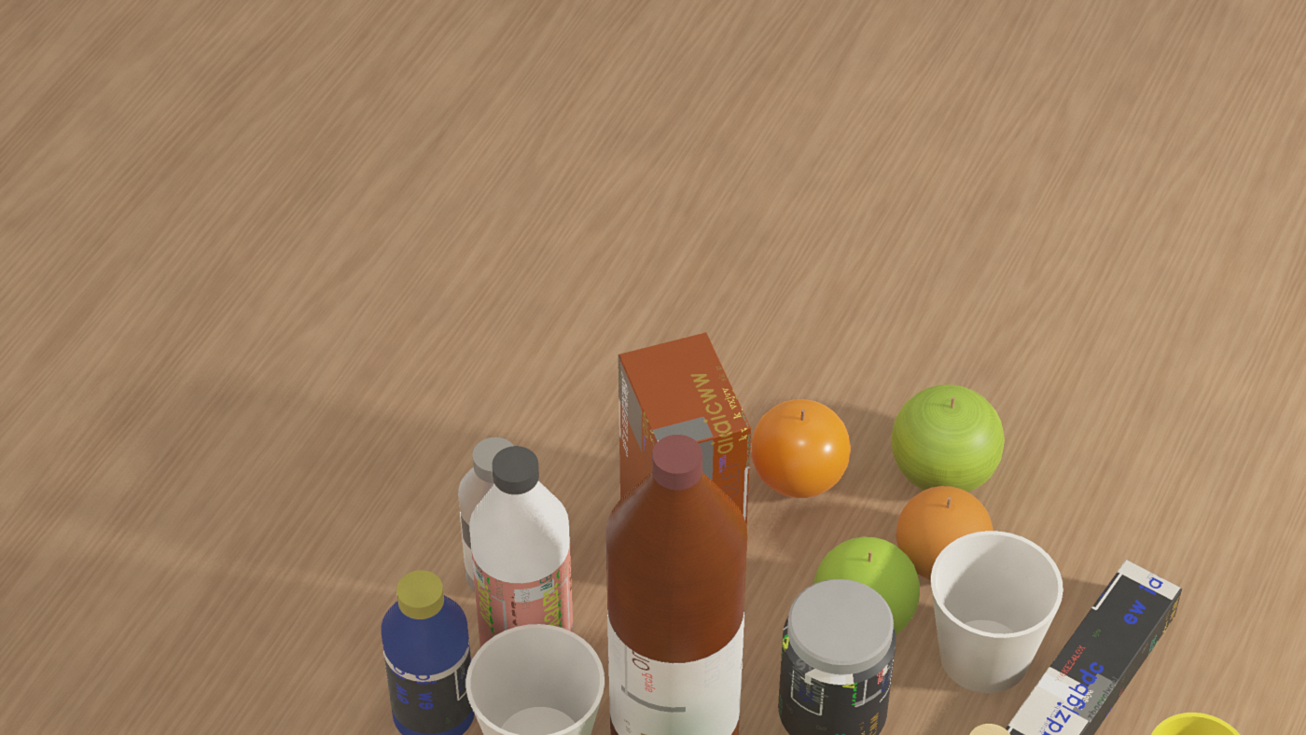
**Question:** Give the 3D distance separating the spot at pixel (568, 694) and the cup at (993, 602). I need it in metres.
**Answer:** 0.31 m

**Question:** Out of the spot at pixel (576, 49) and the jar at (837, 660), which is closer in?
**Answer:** the jar at (837, 660)

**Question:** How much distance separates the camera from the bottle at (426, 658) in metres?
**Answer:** 1.71 m

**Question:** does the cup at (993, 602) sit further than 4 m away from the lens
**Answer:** no

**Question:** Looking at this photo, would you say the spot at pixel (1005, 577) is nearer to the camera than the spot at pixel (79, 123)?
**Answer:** yes

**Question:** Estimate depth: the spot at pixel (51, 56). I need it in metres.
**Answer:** 2.24 m

